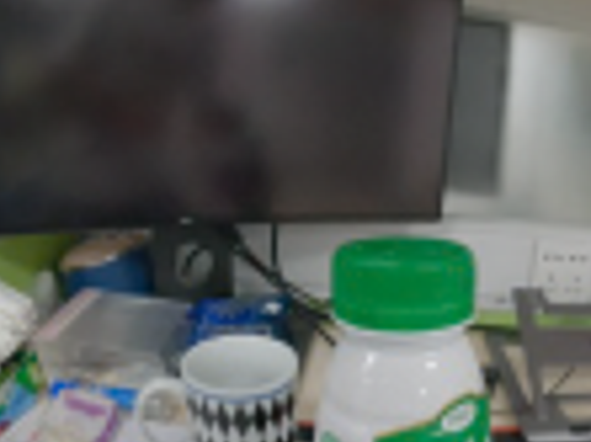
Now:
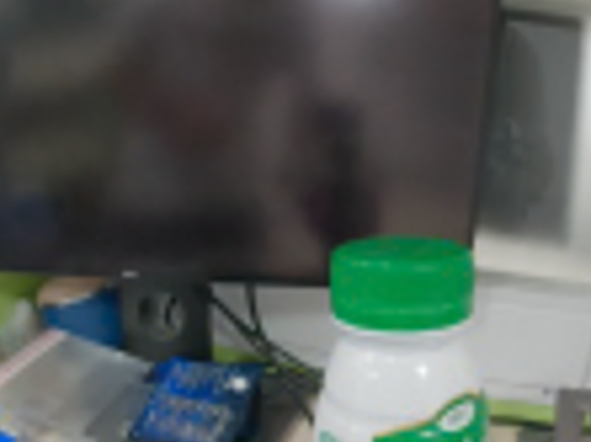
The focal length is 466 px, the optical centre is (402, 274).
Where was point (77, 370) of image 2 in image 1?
[123, 316]
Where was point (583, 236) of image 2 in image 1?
[515, 181]
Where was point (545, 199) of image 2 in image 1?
[486, 156]
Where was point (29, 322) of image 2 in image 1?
[53, 290]
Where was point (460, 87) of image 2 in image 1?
[429, 77]
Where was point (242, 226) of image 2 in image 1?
[275, 180]
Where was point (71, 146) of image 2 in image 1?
[129, 121]
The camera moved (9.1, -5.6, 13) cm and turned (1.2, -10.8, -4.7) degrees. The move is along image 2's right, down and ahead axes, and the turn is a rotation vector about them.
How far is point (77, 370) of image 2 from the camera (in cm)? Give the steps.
Match in image 1: (123, 316)
Lens distortion: too large to triangulate
Estimated depth: about 34.6 cm
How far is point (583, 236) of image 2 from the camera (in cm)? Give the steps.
Match in image 1: (515, 181)
Lens distortion: too large to triangulate
Estimated depth: about 41.8 cm
